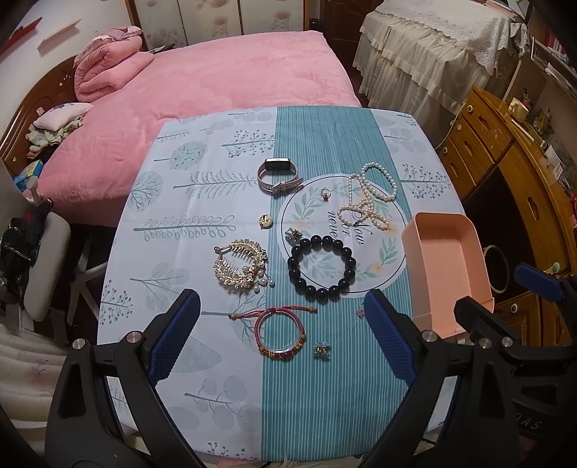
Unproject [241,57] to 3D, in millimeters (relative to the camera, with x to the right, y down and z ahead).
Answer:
(-243, -989, 1011)

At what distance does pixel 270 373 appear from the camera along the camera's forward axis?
227 mm

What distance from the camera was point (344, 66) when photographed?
2018 millimetres

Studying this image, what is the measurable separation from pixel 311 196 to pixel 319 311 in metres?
0.18

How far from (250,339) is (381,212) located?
268 millimetres

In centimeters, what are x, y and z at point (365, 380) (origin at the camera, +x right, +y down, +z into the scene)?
(10.3, 19.3, 21.4)

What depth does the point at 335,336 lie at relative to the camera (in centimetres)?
24.7

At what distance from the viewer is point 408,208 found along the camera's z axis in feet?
1.08

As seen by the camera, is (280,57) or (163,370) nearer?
(163,370)

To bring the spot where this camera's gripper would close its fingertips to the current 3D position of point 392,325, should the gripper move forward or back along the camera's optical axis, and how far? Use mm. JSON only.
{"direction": "back", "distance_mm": 50}

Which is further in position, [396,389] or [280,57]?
[280,57]

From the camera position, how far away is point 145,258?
0.998ft

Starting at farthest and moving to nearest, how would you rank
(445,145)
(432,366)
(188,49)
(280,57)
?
(188,49), (280,57), (445,145), (432,366)

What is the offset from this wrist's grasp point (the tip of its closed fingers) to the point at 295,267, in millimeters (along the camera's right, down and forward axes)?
(17, 19, 156)

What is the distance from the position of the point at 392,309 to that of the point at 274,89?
88.4 centimetres

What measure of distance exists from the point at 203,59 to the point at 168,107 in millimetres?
657

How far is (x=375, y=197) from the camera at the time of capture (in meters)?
0.34

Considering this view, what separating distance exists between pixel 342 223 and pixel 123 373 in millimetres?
314

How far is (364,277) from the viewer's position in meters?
0.28

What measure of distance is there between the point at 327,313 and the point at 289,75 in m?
0.95

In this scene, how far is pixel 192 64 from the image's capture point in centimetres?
105.7

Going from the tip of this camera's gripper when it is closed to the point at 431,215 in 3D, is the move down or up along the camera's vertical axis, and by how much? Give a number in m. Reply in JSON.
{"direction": "up", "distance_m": 0.051}

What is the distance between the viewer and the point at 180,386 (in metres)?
0.21

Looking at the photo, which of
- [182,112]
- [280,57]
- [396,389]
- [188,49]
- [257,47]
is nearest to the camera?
[396,389]

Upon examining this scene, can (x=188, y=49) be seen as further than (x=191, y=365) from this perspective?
Yes

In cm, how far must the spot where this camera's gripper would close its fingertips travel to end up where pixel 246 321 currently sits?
16.2

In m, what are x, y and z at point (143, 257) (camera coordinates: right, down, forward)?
(-0.225, 0.051, 0.305)
